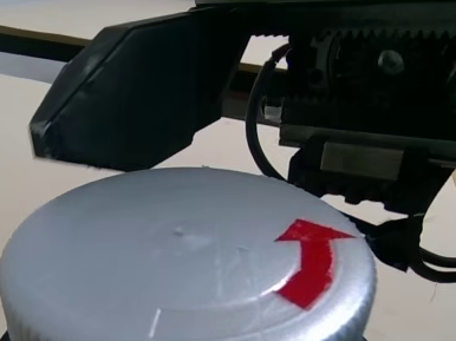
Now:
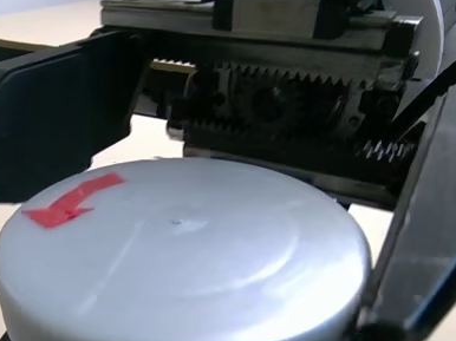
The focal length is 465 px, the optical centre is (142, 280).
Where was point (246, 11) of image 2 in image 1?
out of view
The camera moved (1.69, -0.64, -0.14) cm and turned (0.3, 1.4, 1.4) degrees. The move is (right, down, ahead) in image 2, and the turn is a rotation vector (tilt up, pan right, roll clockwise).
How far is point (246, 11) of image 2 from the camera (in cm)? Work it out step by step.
Same point in image 1: out of view, so can't triangulate
Estimated depth ≈ 12.5 cm
